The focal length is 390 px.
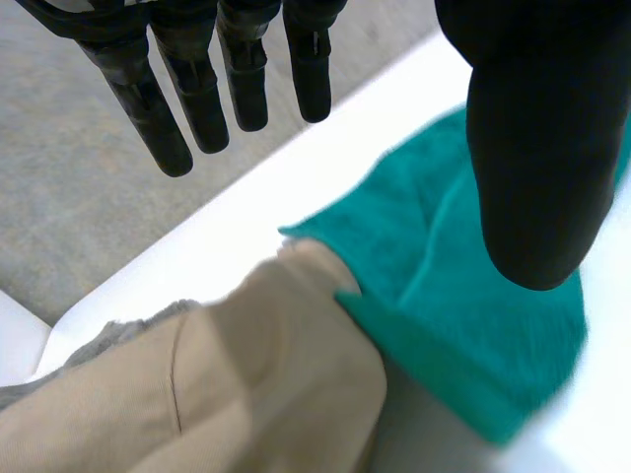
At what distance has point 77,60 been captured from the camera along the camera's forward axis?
22.51 inches

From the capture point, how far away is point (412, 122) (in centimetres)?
56.2

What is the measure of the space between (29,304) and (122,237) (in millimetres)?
200

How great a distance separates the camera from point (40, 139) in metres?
0.59

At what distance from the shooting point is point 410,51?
0.77 meters

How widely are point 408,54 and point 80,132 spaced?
2.004 ft

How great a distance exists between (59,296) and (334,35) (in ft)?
2.30

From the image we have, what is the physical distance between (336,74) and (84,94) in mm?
431

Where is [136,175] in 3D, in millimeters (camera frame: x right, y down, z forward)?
(-316, -112, 677)

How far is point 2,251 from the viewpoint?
2.092 ft

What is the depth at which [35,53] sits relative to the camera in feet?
1.80

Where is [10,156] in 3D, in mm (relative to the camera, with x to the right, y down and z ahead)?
(-466, -128, 584)

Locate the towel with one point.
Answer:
(464,295)

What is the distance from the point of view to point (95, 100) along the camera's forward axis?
23.68 inches

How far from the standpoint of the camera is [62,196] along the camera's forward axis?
641 millimetres
